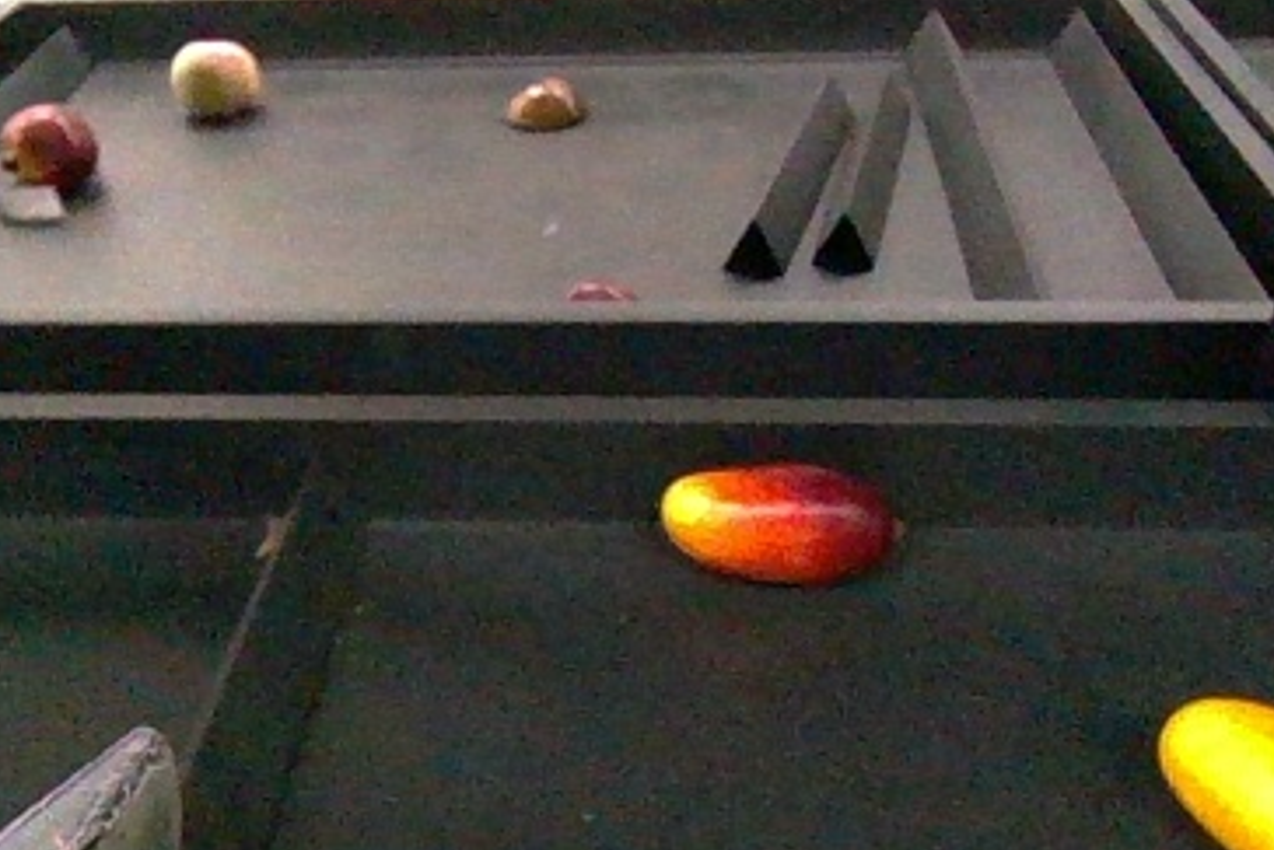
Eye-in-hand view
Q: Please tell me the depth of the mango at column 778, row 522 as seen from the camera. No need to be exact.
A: 29 in.
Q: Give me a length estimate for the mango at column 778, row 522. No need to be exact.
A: 5 in.
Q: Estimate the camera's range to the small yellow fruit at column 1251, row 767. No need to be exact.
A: 23 in.
